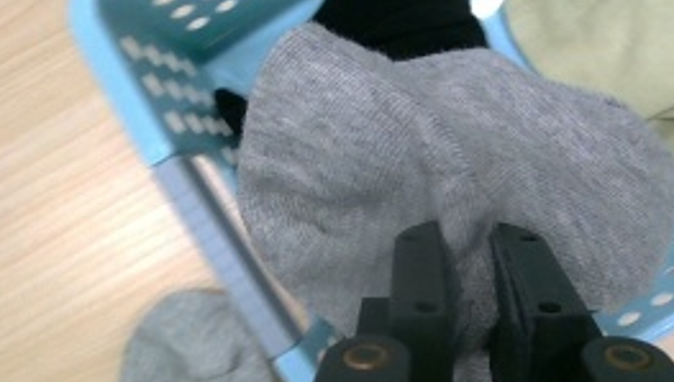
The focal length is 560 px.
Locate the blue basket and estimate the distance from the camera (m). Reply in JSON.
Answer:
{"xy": [165, 80], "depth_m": 0.227}

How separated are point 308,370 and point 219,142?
10.2 cm

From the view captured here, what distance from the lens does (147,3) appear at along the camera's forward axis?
22.3 centimetres

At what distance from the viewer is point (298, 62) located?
0.110 meters

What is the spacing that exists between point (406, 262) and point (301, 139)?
33 mm

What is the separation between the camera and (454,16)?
0.817 feet

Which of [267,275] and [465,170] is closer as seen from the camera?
[465,170]

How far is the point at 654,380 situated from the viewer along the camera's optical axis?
0.197ft

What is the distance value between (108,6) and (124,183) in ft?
0.340

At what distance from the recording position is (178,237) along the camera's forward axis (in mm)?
288

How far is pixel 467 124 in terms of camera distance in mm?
108

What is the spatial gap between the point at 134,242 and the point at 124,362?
0.194 ft

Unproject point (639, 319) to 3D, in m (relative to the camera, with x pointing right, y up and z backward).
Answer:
(0.113, -0.048, -0.192)

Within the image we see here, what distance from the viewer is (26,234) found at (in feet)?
0.973

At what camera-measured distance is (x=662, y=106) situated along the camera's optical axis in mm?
240

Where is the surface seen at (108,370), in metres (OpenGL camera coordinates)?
(-0.116, -0.093, -0.296)

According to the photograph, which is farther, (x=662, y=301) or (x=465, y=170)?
(x=662, y=301)

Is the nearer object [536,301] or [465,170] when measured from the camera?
[536,301]
